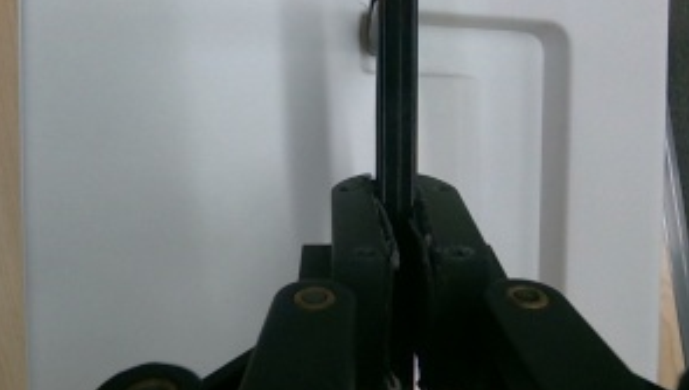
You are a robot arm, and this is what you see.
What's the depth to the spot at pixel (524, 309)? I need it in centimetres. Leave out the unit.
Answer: 6.9
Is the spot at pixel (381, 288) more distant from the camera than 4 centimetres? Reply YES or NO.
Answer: YES.
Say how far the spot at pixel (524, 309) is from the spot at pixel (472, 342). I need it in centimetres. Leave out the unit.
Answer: 1.2
